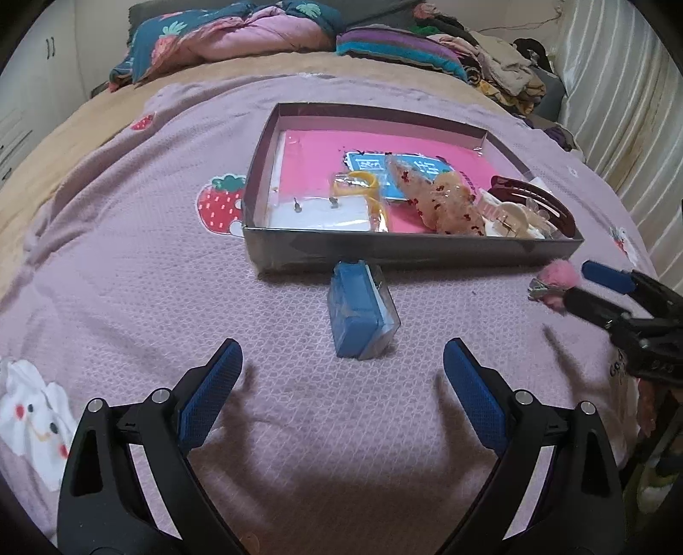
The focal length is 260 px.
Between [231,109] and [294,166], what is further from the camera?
[231,109]

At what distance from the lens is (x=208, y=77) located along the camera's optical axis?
54.9cm

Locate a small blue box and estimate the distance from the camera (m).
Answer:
[363, 309], 0.121 m

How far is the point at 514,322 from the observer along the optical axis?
156 mm

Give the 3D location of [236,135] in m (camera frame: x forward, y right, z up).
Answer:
(0.261, -0.122, 0.160)

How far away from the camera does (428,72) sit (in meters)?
0.808

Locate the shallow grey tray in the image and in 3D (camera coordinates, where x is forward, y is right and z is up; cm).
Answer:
(405, 249), at (15.3, 3.8, 1.3)

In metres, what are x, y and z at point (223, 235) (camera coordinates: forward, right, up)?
(0.178, -0.085, 0.027)

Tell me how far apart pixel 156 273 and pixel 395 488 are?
19.3 centimetres

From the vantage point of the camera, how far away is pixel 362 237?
0.140m

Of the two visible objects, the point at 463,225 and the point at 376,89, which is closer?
the point at 463,225

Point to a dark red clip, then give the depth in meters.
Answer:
[542,200], 0.197 meters

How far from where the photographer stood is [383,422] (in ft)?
0.375

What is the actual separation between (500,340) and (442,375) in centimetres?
5.4

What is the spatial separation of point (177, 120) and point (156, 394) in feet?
1.324

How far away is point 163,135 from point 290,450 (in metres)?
0.359

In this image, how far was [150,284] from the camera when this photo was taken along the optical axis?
0.143m

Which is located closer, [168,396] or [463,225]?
[168,396]

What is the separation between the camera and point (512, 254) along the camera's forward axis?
171 mm

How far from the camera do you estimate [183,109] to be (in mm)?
314
